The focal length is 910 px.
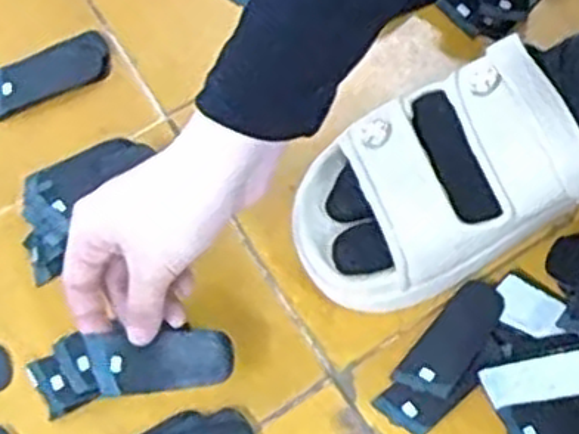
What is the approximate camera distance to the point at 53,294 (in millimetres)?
558

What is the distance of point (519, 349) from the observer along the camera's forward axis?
500 millimetres

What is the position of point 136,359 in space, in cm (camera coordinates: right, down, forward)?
(-7.9, 7.5, 49.4)

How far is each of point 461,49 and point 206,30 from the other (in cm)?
16.9

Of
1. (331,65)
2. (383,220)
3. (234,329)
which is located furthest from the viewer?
(234,329)

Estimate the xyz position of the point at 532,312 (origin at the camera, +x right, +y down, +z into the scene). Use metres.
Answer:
(0.138, 0.055, 0.507)

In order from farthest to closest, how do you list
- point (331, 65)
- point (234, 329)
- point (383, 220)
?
point (234, 329)
point (383, 220)
point (331, 65)

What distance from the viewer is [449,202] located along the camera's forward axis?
471mm

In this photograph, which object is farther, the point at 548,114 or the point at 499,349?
the point at 499,349

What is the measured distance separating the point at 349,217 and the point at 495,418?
137mm

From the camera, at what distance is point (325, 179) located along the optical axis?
20.53 inches

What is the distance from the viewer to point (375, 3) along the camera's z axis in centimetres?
41.2

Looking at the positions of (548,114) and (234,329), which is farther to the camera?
(234,329)

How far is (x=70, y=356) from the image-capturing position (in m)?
0.53

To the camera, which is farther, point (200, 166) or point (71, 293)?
point (71, 293)

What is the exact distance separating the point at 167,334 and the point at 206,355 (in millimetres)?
23

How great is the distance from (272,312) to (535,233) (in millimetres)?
161

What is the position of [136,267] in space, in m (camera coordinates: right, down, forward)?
(-0.073, 0.025, 0.457)

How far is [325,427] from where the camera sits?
50.7 centimetres

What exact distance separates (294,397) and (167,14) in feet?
0.89

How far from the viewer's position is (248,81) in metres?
0.42

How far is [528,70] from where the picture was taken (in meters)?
0.47

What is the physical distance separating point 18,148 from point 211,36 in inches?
5.50
